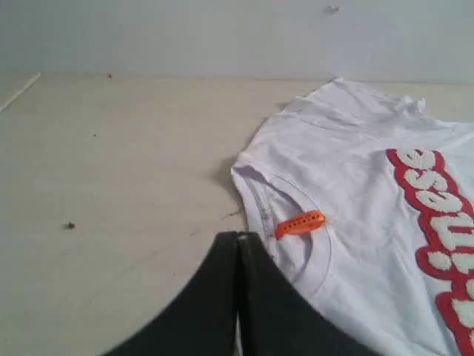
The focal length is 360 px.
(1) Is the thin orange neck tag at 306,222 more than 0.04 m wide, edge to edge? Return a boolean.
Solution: False
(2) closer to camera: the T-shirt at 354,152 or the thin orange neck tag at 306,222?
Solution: The thin orange neck tag.
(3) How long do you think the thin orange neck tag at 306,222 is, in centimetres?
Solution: 4.9 cm.
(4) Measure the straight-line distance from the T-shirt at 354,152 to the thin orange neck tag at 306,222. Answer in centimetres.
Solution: 17.0 cm.
